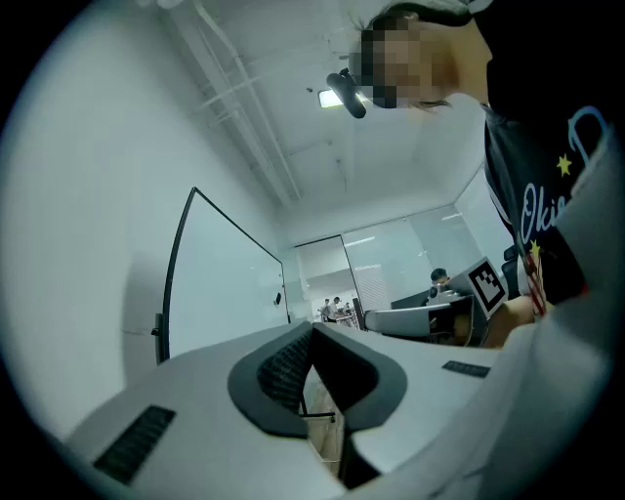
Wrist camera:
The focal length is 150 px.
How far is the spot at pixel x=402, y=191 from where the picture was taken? around 2.36 metres
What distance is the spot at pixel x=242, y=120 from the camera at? around 1.23 metres
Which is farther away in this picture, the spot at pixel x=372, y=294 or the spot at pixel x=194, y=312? the spot at pixel x=372, y=294
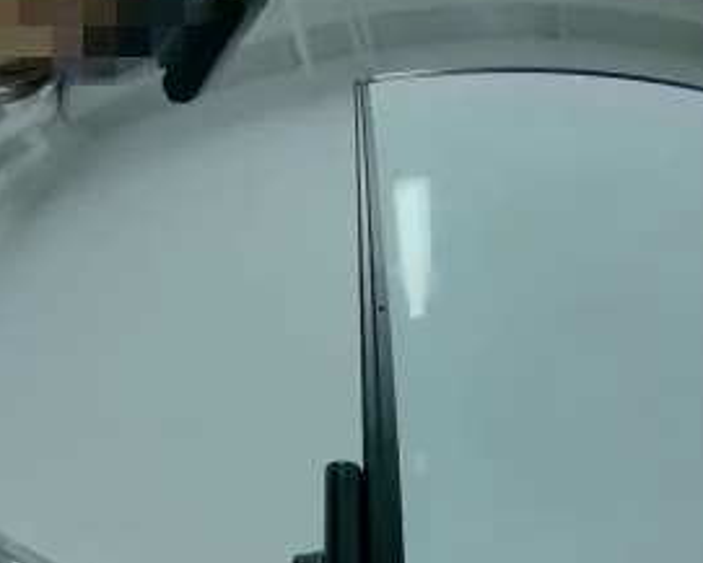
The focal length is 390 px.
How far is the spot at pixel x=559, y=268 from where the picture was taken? around 0.26 metres
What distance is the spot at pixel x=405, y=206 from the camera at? around 0.32 metres
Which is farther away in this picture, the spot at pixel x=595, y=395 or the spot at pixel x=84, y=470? the spot at pixel x=84, y=470
